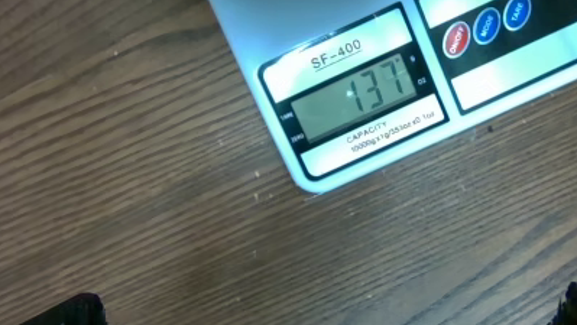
**Question:** How far would I have to move to get from pixel (x=175, y=262) to pixel (x=480, y=211) in a straight line (inches)?
**Answer:** About 5.9 inches.

**Question:** distance from camera to pixel (x=158, y=239) (inches)?
**Answer:** About 9.2 inches.

**Question:** Depth to pixel (x=175, y=262), please. [inches]
**Answer:** About 9.2 inches.

**Question:** What's the range from the camera to pixel (x=420, y=83) (inches)?
**Answer:** About 7.9 inches.

**Question:** does the camera sit more than 4 inches from pixel (x=281, y=169)
Answer yes or no.
**Answer:** Yes.

**Question:** 21 inches — is pixel (x=396, y=319) closer than that to the camera? Answer yes or no.
**Answer:** Yes.

**Question:** Taking depth into account, what's the distance between pixel (x=158, y=239) and pixel (x=365, y=150) (inches)?
**Answer:** About 4.3 inches.

